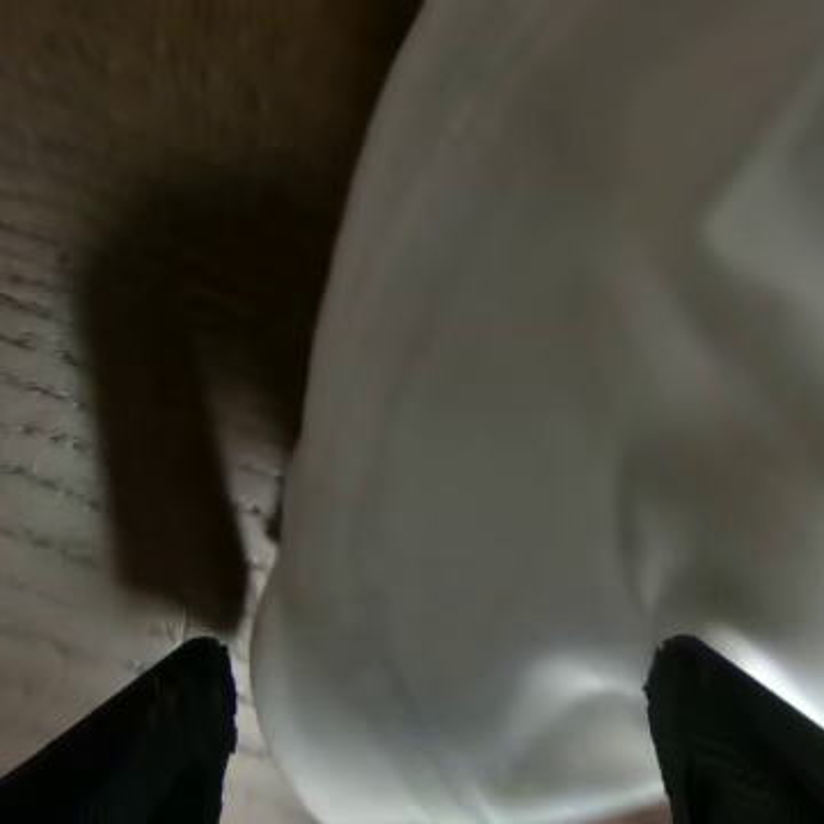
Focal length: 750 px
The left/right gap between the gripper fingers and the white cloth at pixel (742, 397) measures 1.5 in right.
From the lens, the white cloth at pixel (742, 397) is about 3.7 in away.
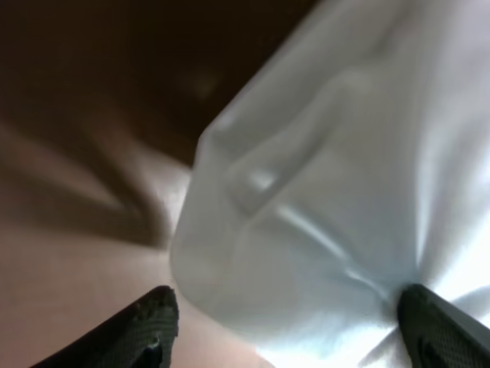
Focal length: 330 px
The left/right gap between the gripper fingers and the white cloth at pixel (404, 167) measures 1.5 in right.
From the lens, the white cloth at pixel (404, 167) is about 4.2 in away.
